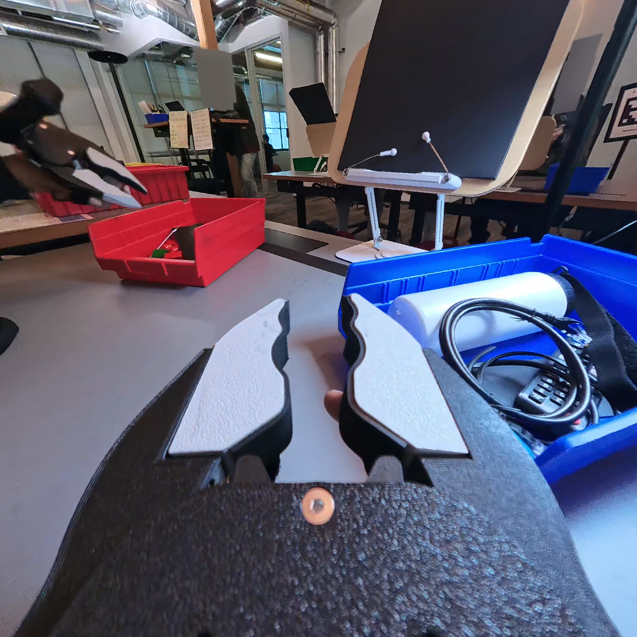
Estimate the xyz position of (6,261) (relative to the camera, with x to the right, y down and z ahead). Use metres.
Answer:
(-0.714, -0.131, 0.611)

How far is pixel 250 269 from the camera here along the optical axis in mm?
541

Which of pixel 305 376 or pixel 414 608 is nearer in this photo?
pixel 414 608

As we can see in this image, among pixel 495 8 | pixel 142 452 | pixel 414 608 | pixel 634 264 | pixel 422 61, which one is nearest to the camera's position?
pixel 414 608

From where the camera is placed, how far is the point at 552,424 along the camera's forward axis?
190mm

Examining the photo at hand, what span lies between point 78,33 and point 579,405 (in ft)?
26.163

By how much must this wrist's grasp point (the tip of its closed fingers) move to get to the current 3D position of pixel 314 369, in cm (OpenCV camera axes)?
(-0.4, 6.5, 15.1)

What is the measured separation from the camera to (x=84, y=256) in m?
0.626

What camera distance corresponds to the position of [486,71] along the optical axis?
361 millimetres

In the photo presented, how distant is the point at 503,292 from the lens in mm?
280

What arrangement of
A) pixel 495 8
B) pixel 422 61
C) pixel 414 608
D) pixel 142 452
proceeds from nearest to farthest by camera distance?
pixel 414 608, pixel 142 452, pixel 495 8, pixel 422 61

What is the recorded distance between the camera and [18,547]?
0.549 feet

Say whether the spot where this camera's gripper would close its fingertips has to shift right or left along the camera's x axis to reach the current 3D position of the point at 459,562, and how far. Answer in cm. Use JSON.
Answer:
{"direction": "right", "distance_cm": 2.3}

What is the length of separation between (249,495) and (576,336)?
30.8 centimetres

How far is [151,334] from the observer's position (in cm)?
35.6

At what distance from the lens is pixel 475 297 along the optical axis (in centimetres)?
27.2

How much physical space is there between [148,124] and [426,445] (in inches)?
180.97

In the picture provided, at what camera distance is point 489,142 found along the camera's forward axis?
361 millimetres

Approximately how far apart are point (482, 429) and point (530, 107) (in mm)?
453

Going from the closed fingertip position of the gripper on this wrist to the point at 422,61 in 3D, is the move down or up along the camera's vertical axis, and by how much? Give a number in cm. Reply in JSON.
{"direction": "up", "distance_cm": 39.2}

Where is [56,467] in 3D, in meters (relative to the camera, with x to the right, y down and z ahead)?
(-0.205, 0.117, 0.210)

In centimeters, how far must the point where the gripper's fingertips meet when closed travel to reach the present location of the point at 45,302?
54.0

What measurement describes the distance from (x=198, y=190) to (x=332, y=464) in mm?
4052

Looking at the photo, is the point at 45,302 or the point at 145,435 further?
the point at 45,302

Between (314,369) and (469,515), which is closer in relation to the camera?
(469,515)

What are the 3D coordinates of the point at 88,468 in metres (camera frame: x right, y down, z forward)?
(-0.179, 0.117, 0.208)

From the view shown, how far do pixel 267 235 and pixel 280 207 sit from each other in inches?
172.98
